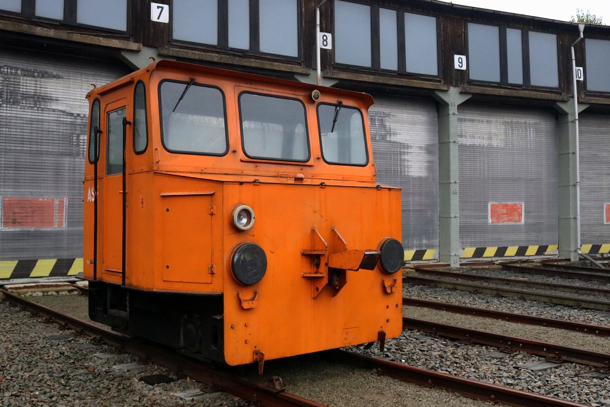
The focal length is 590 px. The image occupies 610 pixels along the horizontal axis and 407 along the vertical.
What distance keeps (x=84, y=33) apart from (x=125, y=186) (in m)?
7.32

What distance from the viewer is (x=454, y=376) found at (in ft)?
17.2

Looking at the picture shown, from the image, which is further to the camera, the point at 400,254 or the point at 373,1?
the point at 373,1

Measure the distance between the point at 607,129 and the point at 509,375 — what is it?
15.3m

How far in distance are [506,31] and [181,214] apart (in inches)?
571

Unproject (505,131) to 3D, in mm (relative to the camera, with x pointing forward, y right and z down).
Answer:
(17265, 5730, -2079)

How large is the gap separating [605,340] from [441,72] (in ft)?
32.7

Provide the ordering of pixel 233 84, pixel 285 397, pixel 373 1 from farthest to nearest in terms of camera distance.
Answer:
pixel 373 1, pixel 233 84, pixel 285 397

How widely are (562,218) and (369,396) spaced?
14.7 meters

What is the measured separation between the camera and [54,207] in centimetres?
1164

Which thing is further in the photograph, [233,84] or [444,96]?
[444,96]

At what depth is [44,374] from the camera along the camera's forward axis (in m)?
5.47

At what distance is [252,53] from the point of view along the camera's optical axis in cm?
1306

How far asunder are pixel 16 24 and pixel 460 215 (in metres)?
11.8

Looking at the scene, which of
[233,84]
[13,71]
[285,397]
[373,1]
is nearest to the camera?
[285,397]

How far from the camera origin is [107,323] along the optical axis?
19.7ft

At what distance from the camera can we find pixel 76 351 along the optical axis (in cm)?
645

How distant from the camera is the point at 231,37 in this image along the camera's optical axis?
12.9 meters

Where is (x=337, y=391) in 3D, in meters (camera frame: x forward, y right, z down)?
(4.99, 0.26, 1.56)

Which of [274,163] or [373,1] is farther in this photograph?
[373,1]

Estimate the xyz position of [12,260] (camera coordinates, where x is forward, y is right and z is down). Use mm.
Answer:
(11135, -5619, 1085)

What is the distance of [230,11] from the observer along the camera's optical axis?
1286cm

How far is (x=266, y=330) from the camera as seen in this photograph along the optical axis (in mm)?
4610
